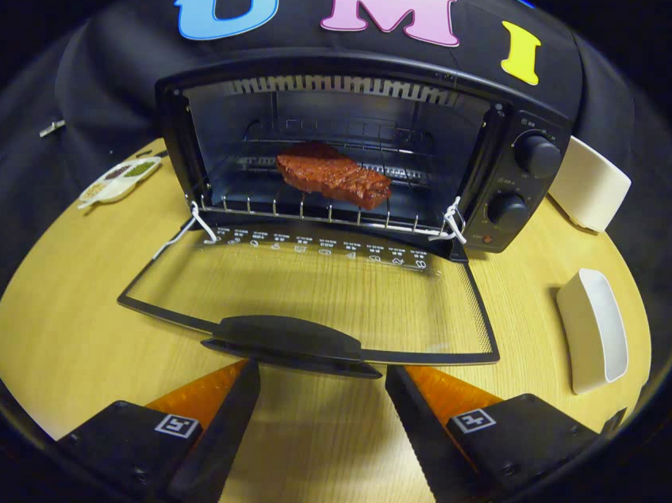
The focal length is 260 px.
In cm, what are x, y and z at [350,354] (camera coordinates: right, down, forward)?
(0.9, 7.0, 14.4)

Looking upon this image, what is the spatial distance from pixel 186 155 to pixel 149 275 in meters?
0.138

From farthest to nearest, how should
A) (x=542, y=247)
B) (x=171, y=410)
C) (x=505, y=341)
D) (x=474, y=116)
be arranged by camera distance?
(x=542, y=247) > (x=505, y=341) > (x=474, y=116) > (x=171, y=410)

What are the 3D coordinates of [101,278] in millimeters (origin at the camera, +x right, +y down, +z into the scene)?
(-273, 34, 209)

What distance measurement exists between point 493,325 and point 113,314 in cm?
36.6

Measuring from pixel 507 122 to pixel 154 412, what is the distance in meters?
0.266

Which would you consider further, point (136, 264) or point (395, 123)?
point (395, 123)

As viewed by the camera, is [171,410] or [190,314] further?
[190,314]

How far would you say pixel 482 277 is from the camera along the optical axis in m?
0.238

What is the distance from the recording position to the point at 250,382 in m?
0.116

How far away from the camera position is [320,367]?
0.526 ft

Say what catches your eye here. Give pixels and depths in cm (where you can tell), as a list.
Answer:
- black toaster oven (521, 189): 17.0 cm
- wire rack (320, 215)
- white rectangular dish (594, 329)

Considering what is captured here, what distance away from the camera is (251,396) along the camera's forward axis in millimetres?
112

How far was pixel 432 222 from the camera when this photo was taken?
212 mm

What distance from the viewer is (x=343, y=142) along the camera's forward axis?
320mm

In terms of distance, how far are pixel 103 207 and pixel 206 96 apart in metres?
0.321

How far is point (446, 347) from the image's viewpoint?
17.8 centimetres

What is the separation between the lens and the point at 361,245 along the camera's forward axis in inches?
10.17
